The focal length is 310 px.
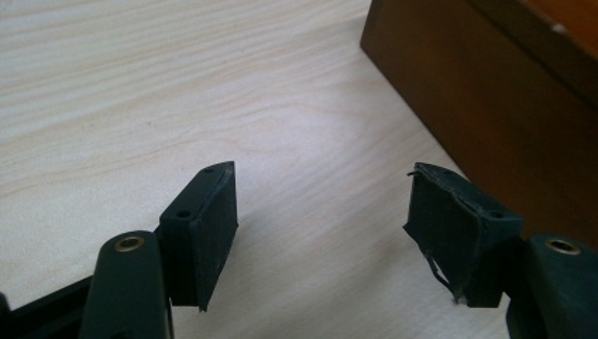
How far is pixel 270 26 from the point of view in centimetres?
16.3

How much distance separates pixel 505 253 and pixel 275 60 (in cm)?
12.6

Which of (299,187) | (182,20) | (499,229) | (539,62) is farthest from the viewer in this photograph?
(182,20)

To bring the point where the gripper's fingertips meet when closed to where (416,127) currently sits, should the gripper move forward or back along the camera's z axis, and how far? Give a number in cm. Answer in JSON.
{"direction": "forward", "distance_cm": 2.4}

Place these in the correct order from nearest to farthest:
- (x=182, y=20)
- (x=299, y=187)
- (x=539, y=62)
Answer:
(x=539, y=62)
(x=299, y=187)
(x=182, y=20)

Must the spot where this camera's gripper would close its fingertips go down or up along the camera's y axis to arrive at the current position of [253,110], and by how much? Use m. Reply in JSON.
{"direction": "up", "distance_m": 0.034}

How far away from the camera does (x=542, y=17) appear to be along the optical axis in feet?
0.27

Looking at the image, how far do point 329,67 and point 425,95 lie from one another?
0.158 feet

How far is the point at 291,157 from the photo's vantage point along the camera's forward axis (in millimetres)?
127

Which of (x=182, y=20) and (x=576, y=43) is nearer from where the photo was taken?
(x=576, y=43)

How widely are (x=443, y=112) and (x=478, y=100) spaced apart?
0.02 meters

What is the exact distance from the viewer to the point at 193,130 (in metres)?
0.13

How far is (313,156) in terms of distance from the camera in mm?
128

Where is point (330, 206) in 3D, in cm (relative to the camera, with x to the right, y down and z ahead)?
(1.2, 1.4, 11.8)

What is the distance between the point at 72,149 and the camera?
0.12 meters

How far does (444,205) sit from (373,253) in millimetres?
39

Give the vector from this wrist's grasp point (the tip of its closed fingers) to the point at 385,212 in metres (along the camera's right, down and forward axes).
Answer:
(0.024, 0.009, 0.004)

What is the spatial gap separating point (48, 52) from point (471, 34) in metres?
0.18

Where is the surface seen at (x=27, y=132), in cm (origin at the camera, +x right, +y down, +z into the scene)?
(-11.2, -1.5, 12.5)

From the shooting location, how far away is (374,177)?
0.409 feet

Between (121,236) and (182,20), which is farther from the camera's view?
(182,20)

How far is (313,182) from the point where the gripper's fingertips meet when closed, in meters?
0.009

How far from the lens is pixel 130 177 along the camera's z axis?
4.67 inches

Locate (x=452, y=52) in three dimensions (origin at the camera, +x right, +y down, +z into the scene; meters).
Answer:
(0.056, -0.043, 0.111)

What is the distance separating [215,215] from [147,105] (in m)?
0.08

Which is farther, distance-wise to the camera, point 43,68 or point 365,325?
point 43,68

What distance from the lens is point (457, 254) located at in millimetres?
74
